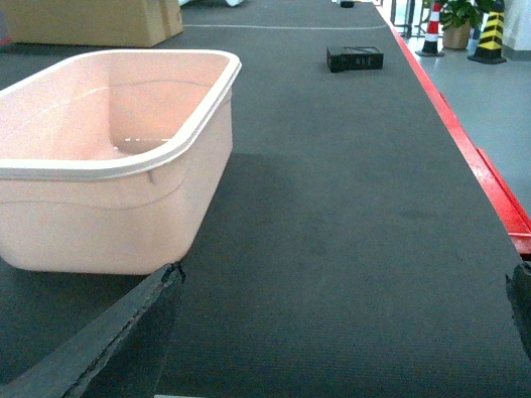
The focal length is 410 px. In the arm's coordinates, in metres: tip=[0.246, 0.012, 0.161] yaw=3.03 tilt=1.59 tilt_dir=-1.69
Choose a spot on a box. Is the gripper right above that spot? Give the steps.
Box: pixel (99, 169)
Spot straight below the gripper: below the picture
Offset right in the picture ≈ -0.160 m
Offset up in the picture ≈ 0.178 m
Picture right, in the arm's axes = (cos(yaw), sin(yaw)) = (cos(3.03), sin(3.03)) = (-0.994, 0.111)
Picture up, in the arm's axes = (-sin(yaw), cos(yaw)) = (-0.111, -0.994)
Move = offset right × picture right + offset up × picture up = -0.160 × (-0.994, 0.111) + 0.178 × (-0.111, -0.994) = (0.139, -0.195) m
Target = tip + move = (0.246, 0.012) + (0.139, -0.195) = (0.385, -0.183) m
Length of the move = √(0.139² + (-0.195)²) = 0.239 m
Lined up (within 0.02 m)? 0.239 ≥ 0.02, so no
